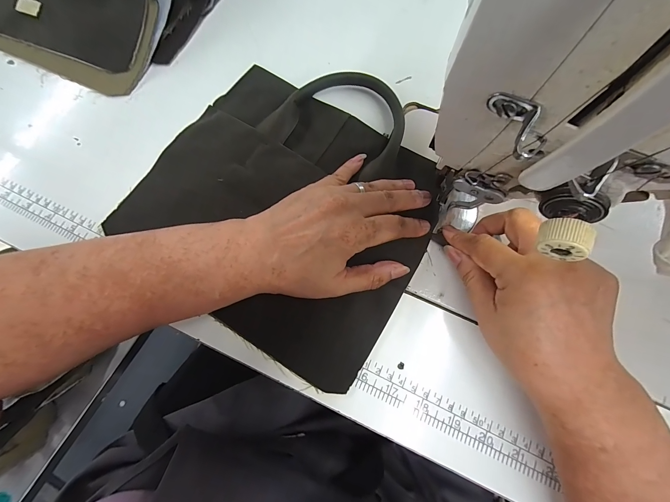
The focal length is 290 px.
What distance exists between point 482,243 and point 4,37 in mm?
527

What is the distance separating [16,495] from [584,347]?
28.91 inches

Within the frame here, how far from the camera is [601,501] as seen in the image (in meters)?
0.161

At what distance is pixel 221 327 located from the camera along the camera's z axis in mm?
230

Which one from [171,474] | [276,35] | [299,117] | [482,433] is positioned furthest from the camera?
[276,35]

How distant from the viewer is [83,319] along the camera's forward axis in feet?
0.565

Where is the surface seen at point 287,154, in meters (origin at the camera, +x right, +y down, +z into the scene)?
(-0.044, -0.090, 0.267)

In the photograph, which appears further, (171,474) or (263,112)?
(263,112)

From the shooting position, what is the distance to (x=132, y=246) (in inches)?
7.38

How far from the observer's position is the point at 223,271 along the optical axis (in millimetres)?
194

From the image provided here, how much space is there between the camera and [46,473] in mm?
437

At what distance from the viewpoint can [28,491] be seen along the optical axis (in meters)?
0.425

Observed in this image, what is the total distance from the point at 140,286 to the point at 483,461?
0.873 feet

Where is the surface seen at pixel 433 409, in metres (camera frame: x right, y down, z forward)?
(0.074, 0.120, 0.217)

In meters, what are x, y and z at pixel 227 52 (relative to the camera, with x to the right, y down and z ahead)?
(-0.118, -0.218, 0.314)

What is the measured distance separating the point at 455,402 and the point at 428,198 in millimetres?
166

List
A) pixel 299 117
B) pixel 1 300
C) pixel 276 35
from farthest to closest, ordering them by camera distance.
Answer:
1. pixel 276 35
2. pixel 299 117
3. pixel 1 300

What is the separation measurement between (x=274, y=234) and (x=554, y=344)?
0.190 meters

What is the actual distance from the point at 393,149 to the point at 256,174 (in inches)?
5.03

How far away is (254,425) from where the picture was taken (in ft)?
1.010

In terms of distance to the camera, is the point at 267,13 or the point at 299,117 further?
the point at 267,13

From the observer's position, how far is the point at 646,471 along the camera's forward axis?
152mm
